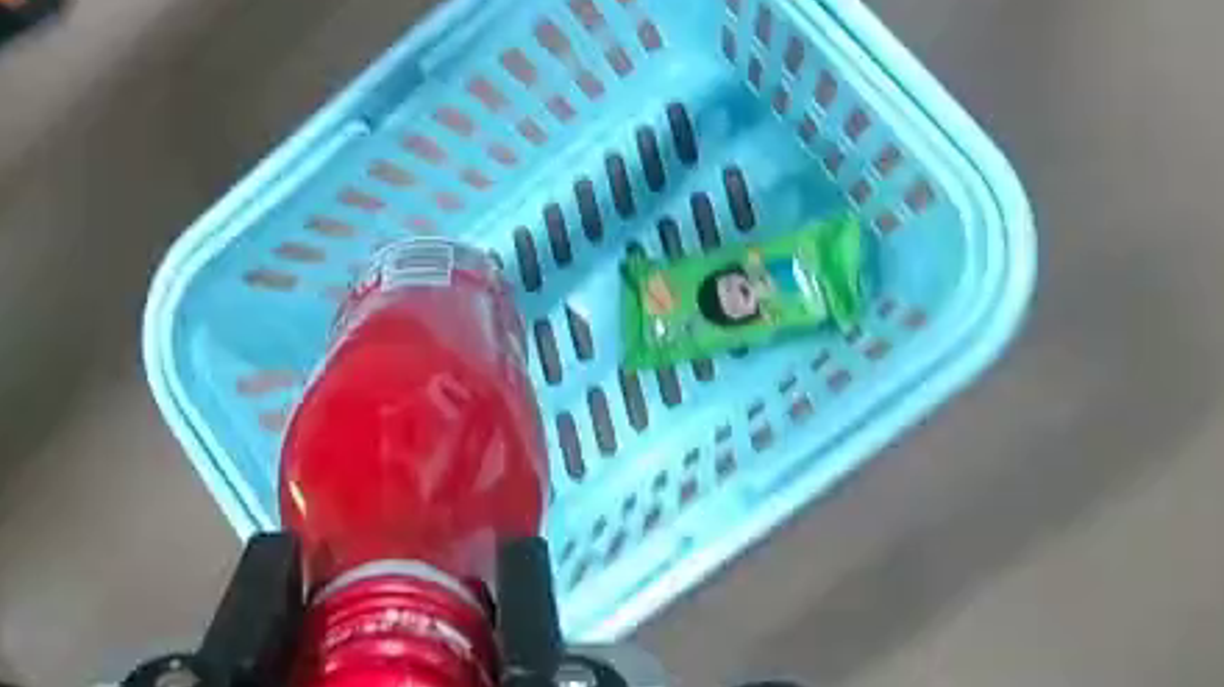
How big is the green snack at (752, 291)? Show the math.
True size ≈ 11.9 cm
Edge pixels: (623, 317), (861, 270)
Size in pixels = √((861 − 623)² + (317 − 270)²) = 243 px
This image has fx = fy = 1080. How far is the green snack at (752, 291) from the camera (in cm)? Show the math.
Distance = focal length × true size ÷ size in pixels = 1080 × 11.9 ÷ 243 = 52.9 cm
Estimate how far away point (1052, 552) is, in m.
0.517
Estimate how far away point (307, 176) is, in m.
0.455
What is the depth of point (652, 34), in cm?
54.5
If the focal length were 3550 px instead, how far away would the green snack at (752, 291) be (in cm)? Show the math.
Distance = focal length × true size ÷ size in pixels = 3550 × 11.9 ÷ 243 = 173.8 cm
